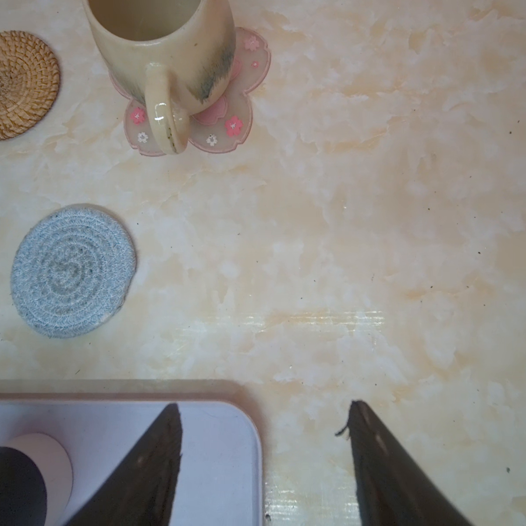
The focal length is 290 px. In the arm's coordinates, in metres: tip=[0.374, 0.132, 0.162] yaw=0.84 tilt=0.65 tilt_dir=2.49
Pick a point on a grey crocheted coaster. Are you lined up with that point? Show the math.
Grey crocheted coaster: at (74, 264)
Where the gripper would land if lowered straight down: (272, 353)
Error right in the picture ≈ -0.169 m
Error up in the picture ≈ 0.070 m
Picture right, in the arm's axes = (cos(yaw), sin(yaw)) = (cos(0.84), sin(0.84)) = (0.667, 0.745)
Picture up, in the arm's axes = (-sin(yaw), cos(yaw)) = (-0.745, 0.667)
Move = error right * picture right + error up * picture up = -0.169 * (0.667, 0.745) + 0.070 * (-0.745, 0.667) = (-0.165, -0.079) m
Target = tip + move = (0.374, 0.132) + (-0.165, -0.079) = (0.209, 0.053) m
Length of the move = sqrt((-0.165)^2 + (-0.079)^2) = 0.183 m
Lined up (within 0.02 m)? 0.183 >= 0.02, so no
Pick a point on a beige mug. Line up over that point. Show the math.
Beige mug: at (165, 42)
Where the gripper would land if lowered straight down: (272, 353)
Error right in the picture ≈ -0.063 m
Error up in the picture ≈ 0.187 m
Picture right, in the arm's axes = (cos(yaw), sin(yaw)) = (cos(0.84), sin(0.84)) = (0.667, 0.745)
Picture up, in the arm's axes = (-sin(yaw), cos(yaw)) = (-0.745, 0.667)
Move = error right * picture right + error up * picture up = -0.063 * (0.667, 0.745) + 0.187 * (-0.745, 0.667) = (-0.181, 0.078) m
Target = tip + move = (0.374, 0.132) + (-0.181, 0.078) = (0.193, 0.210) m
Length of the move = sqrt((-0.181)^2 + 0.078^2) = 0.197 m
Lined up before the move (within 0.02 m)? 0.197 >= 0.02, so no
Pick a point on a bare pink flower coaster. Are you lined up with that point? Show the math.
Bare pink flower coaster: at (221, 126)
Where the gripper would land if lowered straight down: (272, 353)
Error right in the picture ≈ -0.045 m
Error up in the picture ≈ 0.188 m
Picture right, in the arm's axes = (cos(yaw), sin(yaw)) = (cos(0.84), sin(0.84)) = (0.667, 0.745)
Picture up, in the arm's axes = (-sin(yaw), cos(yaw)) = (-0.745, 0.667)
Move = error right * picture right + error up * picture up = -0.045 * (0.667, 0.745) + 0.188 * (-0.745, 0.667) = (-0.170, 0.092) m
Target = tip + move = (0.374, 0.132) + (-0.170, 0.092) = (0.204, 0.224) m
Length of the move = sqrt((-0.170)^2 + 0.092^2) = 0.193 m
Lined up (within 0.02 m)? 0.193 >= 0.02, so no
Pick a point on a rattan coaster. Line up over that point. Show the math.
Rattan coaster: at (4, 79)
Where the gripper would land if lowered straight down: (272, 353)
Error right in the picture ≈ -0.256 m
Error up in the picture ≈ 0.239 m
Picture right, in the arm's axes = (cos(yaw), sin(yaw)) = (cos(0.84), sin(0.84)) = (0.667, 0.745)
Picture up, in the arm's axes = (-sin(yaw), cos(yaw)) = (-0.745, 0.667)
Move = error right * picture right + error up * picture up = -0.256 * (0.667, 0.745) + 0.239 * (-0.745, 0.667) = (-0.349, -0.031) m
Target = tip + move = (0.374, 0.132) + (-0.349, -0.031) = (0.025, 0.101) m
Length of the move = sqrt((-0.349)^2 + (-0.031)^2) = 0.350 m
Lined up before the move (within 0.02 m)? 0.350 >= 0.02, so no
